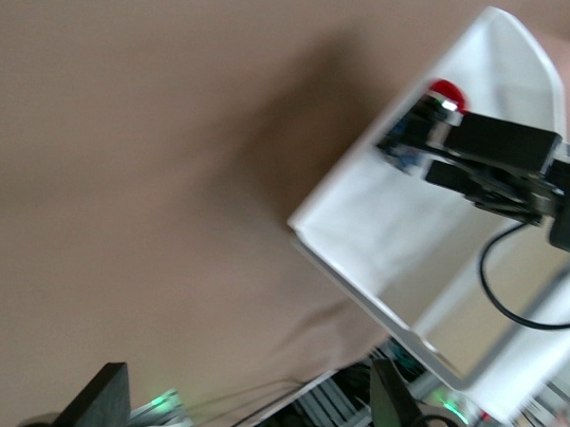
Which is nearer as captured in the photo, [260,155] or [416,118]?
[416,118]

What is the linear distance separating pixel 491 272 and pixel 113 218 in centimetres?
39.5

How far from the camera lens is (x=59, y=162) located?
0.353m

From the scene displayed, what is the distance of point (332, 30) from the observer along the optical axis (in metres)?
0.438

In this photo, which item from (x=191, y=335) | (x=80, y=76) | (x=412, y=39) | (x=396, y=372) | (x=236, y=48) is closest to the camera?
(x=396, y=372)

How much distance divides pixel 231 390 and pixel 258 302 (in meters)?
0.198

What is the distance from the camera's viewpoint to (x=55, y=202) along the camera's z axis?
369mm

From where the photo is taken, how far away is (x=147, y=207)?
0.426 metres

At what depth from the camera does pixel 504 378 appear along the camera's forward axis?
41.4cm

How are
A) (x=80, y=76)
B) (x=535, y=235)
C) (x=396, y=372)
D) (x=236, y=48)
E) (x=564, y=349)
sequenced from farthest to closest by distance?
(x=564, y=349) > (x=535, y=235) > (x=236, y=48) > (x=80, y=76) > (x=396, y=372)

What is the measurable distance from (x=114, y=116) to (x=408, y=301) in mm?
364

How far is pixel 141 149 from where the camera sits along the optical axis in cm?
38.9

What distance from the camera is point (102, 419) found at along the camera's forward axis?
0.413 ft

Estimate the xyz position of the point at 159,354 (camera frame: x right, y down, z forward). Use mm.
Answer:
(-172, 193, 554)

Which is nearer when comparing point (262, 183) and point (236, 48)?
point (236, 48)

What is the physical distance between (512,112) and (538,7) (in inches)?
11.53

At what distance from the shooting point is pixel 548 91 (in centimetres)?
42.0

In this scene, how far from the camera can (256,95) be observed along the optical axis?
0.429 metres

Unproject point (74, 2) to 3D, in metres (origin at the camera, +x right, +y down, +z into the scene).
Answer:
(-0.157, -0.157, 0.300)

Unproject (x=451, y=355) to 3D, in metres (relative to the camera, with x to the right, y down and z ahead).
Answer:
(0.169, 0.145, 0.418)

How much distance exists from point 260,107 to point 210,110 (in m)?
0.058

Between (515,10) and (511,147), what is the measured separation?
412 mm

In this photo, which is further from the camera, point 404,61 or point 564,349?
point 404,61
